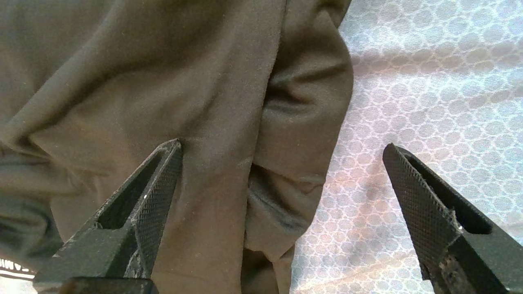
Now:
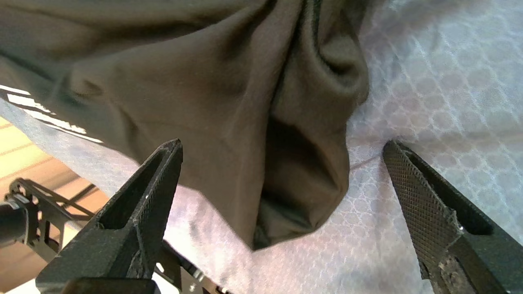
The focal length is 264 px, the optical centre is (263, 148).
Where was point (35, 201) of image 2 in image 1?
out of view
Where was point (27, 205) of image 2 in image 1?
out of view
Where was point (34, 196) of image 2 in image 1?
out of view
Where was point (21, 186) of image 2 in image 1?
out of view
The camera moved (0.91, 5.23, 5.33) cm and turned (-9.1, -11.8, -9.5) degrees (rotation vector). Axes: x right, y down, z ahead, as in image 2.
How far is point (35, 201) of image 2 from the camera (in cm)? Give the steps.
In image 1: out of view, so can't triangulate
Depth ≈ 52.4 cm
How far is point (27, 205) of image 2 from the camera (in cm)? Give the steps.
In image 1: out of view, so can't triangulate
Depth ≈ 51.7 cm
